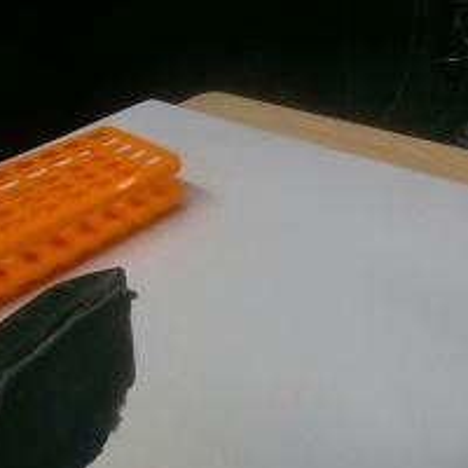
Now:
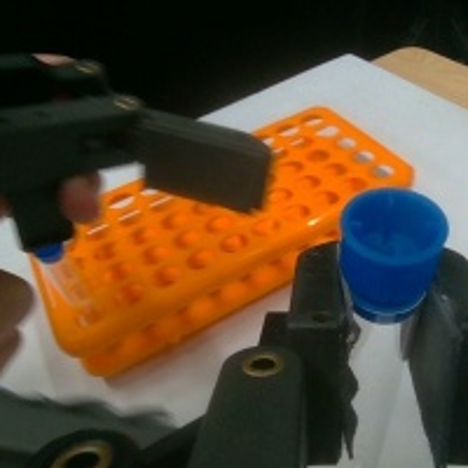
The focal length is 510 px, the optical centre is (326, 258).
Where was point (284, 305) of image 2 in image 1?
[71, 278]
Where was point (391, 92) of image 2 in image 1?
[184, 121]
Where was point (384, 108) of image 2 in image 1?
[177, 133]
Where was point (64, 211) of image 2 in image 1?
moved
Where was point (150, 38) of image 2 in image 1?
out of view
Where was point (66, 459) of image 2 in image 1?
on the gripper
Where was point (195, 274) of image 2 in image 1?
out of view
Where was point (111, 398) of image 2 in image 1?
out of view
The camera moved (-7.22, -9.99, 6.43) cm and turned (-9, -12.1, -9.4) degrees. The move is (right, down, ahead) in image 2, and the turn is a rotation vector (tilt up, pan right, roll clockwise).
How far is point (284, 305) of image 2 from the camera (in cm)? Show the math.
In image 1: (71, 278)
Lens distortion: small
With the camera's turn undone = (71, 278) rotated by (9, 12.1, 9.4) degrees = (199, 168)
Parallax in y = 168 − 305 = -137 px
Pixels from centre = 168 − 258 = -90 px
Depth = (focal length × move down − pixels from centre × move ahead) / parallax = (510 × (-9.99) − (-90) × 6.43) / (-137) = (-5094.9 − (-578.7)) / (-137) = -4516.2 / (-137) = 33.0 cm
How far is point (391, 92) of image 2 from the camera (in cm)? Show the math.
In image 1: (184, 121)
Lens distortion: small
With the camera's turn undone = (184, 121) rotated by (9, 12.1, 9.4) degrees = (321, 23)
Parallax in x = 321 − 391 = -70 px
Pixels from centre = 321 − 326 = -5 px
Depth = (focal length × move right − pixels from centre × move ahead) / parallax = (510 × (-7.22) − (-5) × 6.43) / (-70) = (-3682.2 − (-32.15)) / (-70) = -3650.05 / (-70) = 52.1 cm
